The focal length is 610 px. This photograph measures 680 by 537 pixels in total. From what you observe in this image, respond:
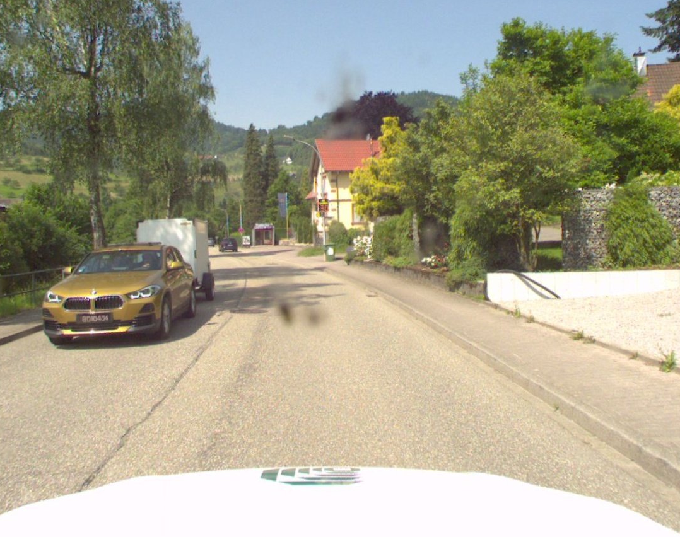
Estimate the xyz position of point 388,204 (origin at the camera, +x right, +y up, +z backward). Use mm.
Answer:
(2042, 2788, -26770)

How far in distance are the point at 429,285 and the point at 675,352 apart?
9.76 meters

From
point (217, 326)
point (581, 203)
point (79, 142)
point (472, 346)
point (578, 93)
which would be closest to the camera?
point (472, 346)

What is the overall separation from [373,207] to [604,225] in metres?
14.6

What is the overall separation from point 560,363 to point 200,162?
1762 inches

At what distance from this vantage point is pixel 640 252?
13.1m

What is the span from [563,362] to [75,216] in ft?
199

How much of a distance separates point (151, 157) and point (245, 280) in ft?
18.6

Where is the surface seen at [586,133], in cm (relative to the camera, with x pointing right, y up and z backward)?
(805, 444, -2052)

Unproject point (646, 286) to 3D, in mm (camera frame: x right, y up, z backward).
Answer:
(5750, -309, -11993)

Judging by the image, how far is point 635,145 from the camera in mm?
20589

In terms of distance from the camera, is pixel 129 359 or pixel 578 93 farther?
pixel 578 93

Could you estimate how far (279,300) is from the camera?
15.1 m

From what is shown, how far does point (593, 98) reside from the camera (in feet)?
70.3

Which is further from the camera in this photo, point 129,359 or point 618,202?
point 618,202

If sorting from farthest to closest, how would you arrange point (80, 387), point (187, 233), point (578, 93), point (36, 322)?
point (578, 93) → point (187, 233) → point (36, 322) → point (80, 387)

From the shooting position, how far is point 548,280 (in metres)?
12.1

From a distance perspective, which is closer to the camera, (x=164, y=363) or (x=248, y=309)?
(x=164, y=363)

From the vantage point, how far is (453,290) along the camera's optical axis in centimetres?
1473

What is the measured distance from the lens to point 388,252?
23369mm

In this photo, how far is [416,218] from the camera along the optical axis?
20528 millimetres

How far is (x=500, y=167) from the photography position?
12089 millimetres

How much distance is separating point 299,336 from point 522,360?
3612mm
